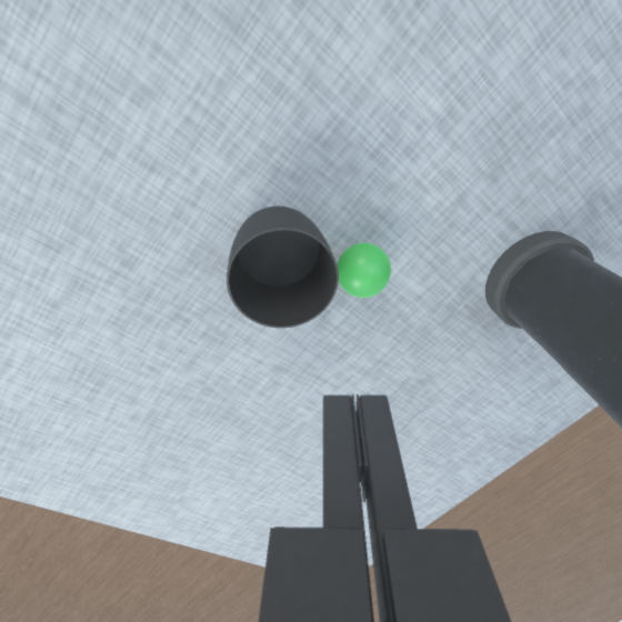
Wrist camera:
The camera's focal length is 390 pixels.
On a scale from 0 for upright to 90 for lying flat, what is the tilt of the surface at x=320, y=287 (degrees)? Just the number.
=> 3
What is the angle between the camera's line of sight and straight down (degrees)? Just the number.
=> 33
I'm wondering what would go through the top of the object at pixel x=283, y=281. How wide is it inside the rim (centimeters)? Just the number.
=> 7.2
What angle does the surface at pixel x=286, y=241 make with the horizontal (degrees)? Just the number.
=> 0
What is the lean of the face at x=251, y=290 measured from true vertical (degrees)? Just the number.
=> 5
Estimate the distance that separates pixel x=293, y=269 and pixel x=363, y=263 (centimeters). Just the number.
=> 6.2
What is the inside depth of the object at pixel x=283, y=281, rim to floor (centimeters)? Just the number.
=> 5.5
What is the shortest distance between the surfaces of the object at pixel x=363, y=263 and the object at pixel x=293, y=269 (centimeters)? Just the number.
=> 0.9
